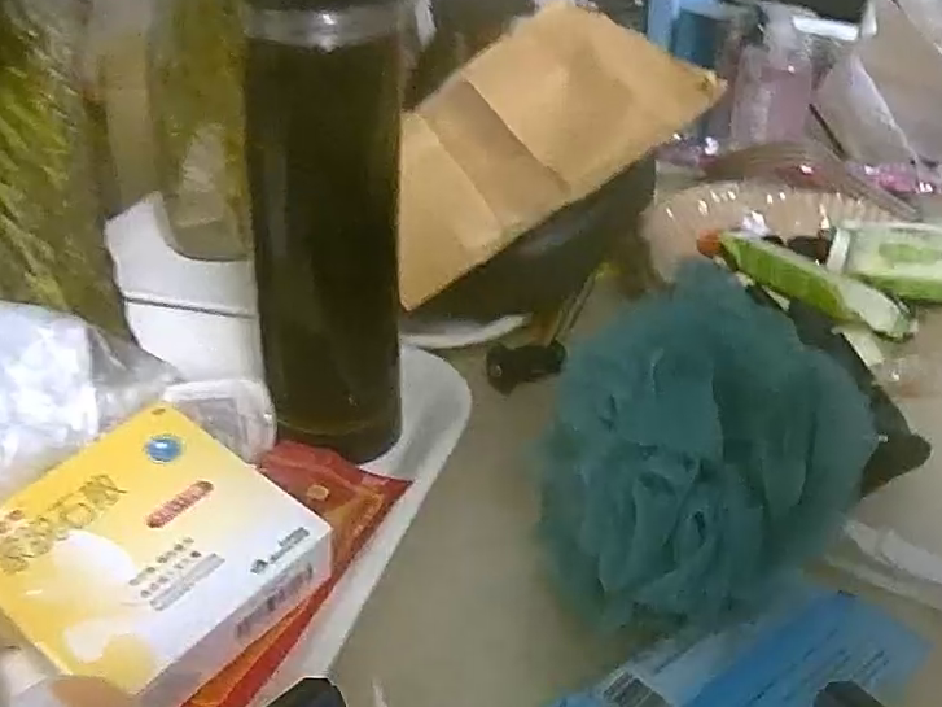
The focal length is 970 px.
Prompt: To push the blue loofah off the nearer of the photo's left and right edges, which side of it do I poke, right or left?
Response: left

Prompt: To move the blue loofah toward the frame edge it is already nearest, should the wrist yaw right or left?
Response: left

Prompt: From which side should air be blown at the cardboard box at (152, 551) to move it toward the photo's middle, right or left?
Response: left

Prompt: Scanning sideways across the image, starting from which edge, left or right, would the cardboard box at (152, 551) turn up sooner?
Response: left

